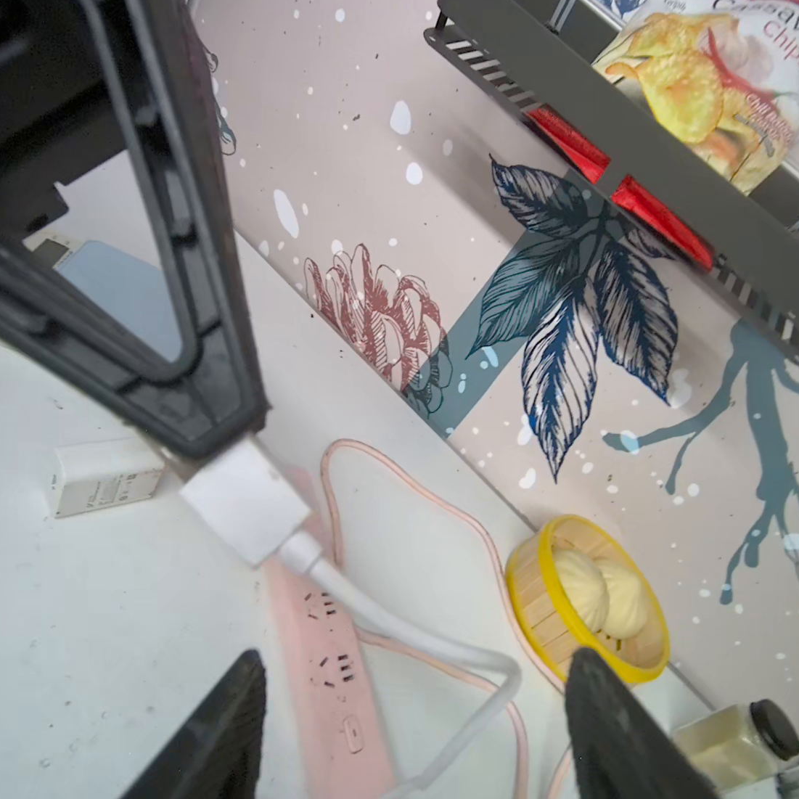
(1) is the robot hand on the right or left of the white adapter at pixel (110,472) in this shot?
Solution: Right.
(2) gripper left or right of the pink power strip?
Solution: Right.
(3) From the pink power strip, is the white adapter down or up in the frame?
Solution: Up.
(4) If the camera-carrying gripper advances 0.07m, do the fingertips travel past the point even with the pink power strip?
Solution: No.
